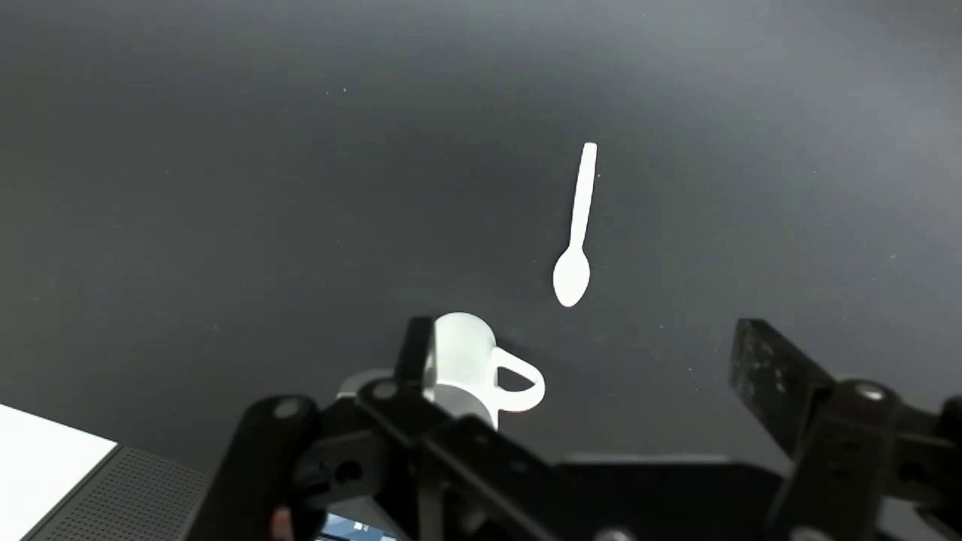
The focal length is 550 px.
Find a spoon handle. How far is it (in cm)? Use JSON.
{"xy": [589, 152], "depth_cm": 46.6}
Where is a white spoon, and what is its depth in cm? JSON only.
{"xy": [573, 271], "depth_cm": 50.7}
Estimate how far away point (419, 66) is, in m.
0.449
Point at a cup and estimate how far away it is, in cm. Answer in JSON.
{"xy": [466, 359], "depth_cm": 44.3}
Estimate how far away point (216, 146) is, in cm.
48.9
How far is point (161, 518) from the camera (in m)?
0.935
